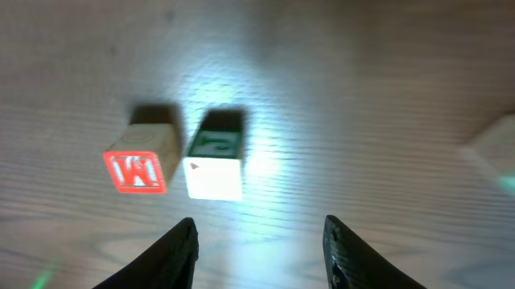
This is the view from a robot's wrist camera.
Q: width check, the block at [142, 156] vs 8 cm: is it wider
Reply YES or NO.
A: NO
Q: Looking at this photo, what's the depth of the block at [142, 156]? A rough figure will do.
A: 14 cm
